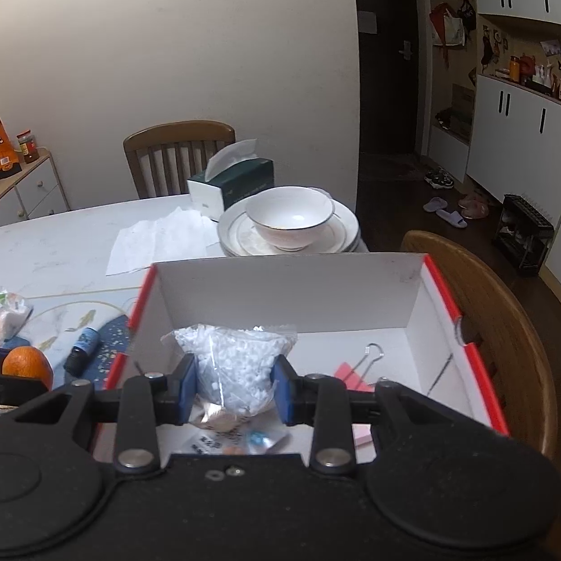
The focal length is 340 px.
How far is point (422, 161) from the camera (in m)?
2.535
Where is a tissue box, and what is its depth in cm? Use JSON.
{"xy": [247, 177], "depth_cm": 57.1}
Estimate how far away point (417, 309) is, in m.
0.322
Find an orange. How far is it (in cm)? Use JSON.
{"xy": [29, 362], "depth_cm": 17.1}
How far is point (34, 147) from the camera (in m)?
1.141
